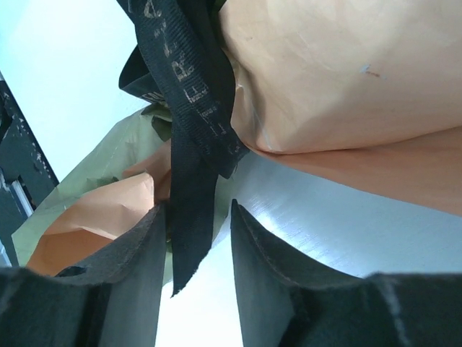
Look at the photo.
> Q: how far are the fingertips from the ribbon at column 193, row 108?
4.8 centimetres
